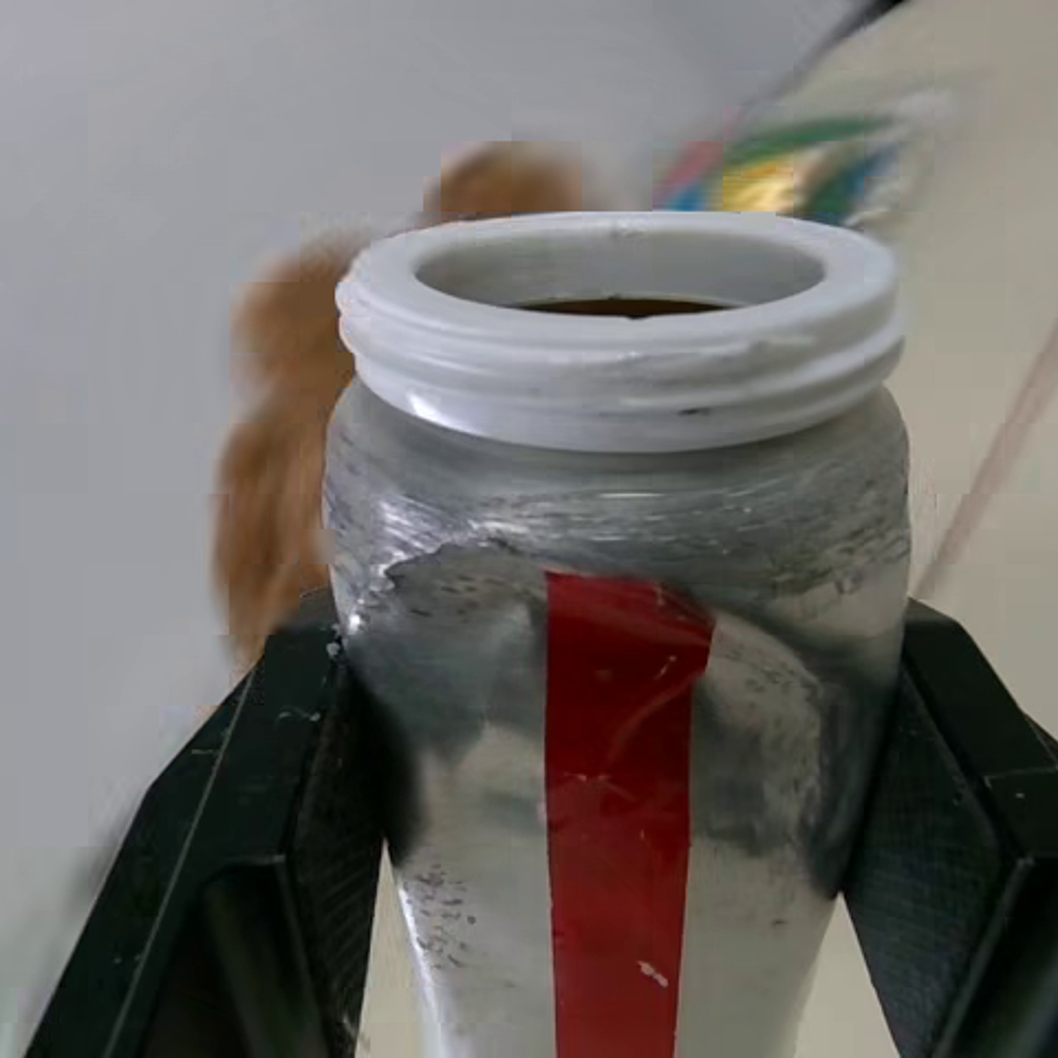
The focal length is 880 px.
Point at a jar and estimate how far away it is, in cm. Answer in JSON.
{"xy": [618, 662], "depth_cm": 6.0}
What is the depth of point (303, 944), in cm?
6.2
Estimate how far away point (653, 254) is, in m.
0.074
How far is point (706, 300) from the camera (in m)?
0.074
